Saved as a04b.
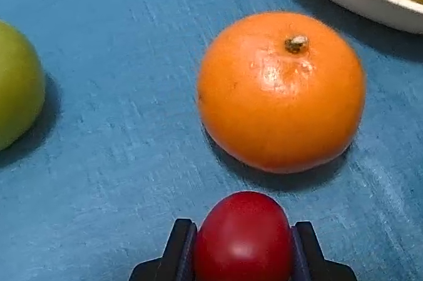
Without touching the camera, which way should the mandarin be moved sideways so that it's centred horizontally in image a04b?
left
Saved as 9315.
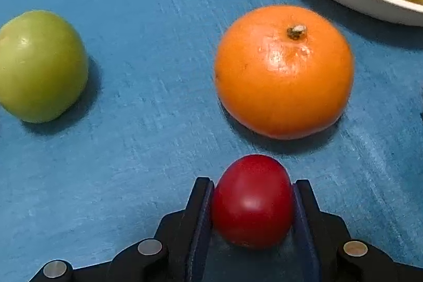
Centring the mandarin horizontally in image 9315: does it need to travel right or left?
left
